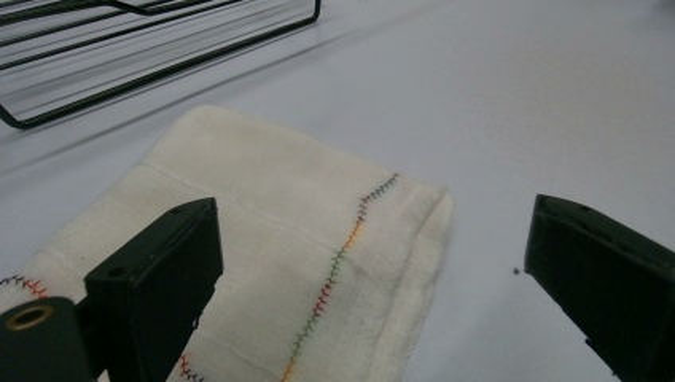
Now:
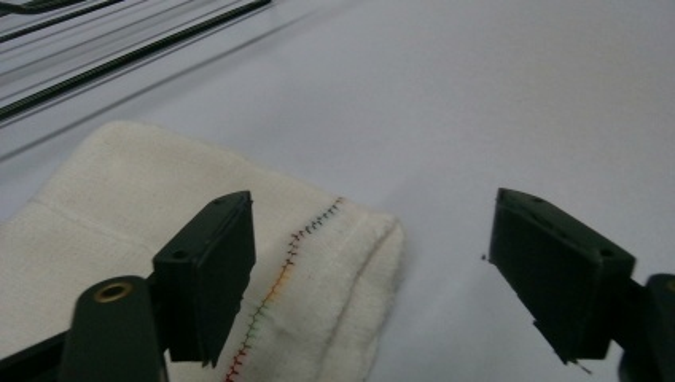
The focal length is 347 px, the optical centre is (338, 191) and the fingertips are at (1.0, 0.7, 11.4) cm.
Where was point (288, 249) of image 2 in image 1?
[359, 209]
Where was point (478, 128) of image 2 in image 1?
[498, 130]
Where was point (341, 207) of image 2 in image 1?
[399, 180]
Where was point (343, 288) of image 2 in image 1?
[406, 240]
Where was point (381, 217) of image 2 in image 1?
[434, 186]
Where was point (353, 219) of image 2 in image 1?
[410, 188]
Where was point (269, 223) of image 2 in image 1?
[340, 190]
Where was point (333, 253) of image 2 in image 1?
[396, 214]
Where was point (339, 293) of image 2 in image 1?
[404, 243]
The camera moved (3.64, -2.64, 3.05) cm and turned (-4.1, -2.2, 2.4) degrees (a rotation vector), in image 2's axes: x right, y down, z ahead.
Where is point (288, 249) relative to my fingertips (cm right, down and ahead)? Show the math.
Match in image 1: (359, 209)
Lens distortion: small
Corrected for the turn = (359, 209) rotated by (4.1, 2.2, -2.4) degrees = (373, 183)
Disparity in x = 373 - 288 = 85 px
Pixels from centre = 373 - 338 = 35 px
Depth = (focal length × move right - pixels from centre × move ahead) / disparity = (347 × 3.64 - 35 × 3.05) / 85 = (1263.08 - 106.75) / 85 = 1156.33 / 85 = 13.6 cm
Right of the camera = (x - centre x) × depth / focal length = (288 - 338) × 13.6 / 347 = -2.0 cm
Down from the camera = (y - centre y) × depth / focal length = (249 - 191) × 13.6 / 347 = 2.3 cm
From the fingertips = (right, down, depth) - fingertips = (-2.0, 2.3, 13.6) - (1.0, 0.7, 11.4) = (-3.0, 1.6, 2.2) cm
If I closed now, would that point be between the fingertips? no
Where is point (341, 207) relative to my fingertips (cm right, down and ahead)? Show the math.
Match in image 1: (399, 180)
Lens distortion: small
Corrected for the turn = (399, 180) rotated by (4.1, 2.2, -2.4) degrees = (412, 152)
Disparity in x = 412 - 341 = 71 px
Pixels from centre = 412 - 338 = 74 px
Depth = (focal length × move right - pixels from centre × move ahead) / disparity = (347 × 3.64 - 74 × 3.05) / 71 = (1263.08 - 225.7) / 71 = 1037.38 / 71 = 14.6 cm
Right of the camera = (x - centre x) × depth / focal length = (341 - 338) × 14.6 / 347 = 0.1 cm
Down from the camera = (y - centre y) × depth / focal length = (207 - 191) × 14.6 / 347 = 0.7 cm
From the fingertips = (right, down, depth) - fingertips = (0.1, 0.7, 14.6) - (1.0, 0.7, 11.4) = (-0.9, 0.0, 3.2) cm
If I closed now, would that point be between the fingertips? no
